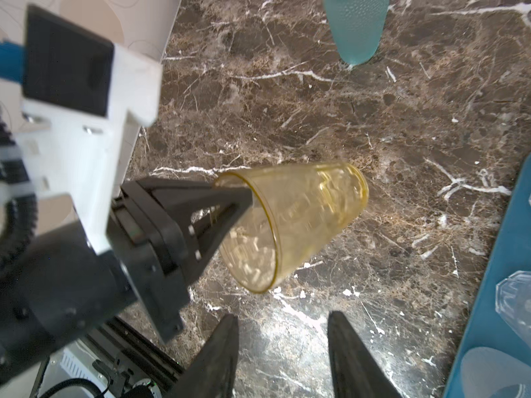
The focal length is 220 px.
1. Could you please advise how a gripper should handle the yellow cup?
Grip it gently by the rim or sides so that it doesn't slip or crack.
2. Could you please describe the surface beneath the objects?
It is a brown, marble-patterned surface with pale veins.
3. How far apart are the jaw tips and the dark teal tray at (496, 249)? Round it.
28 cm
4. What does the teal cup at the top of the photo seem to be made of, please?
Translucent plastic or glass
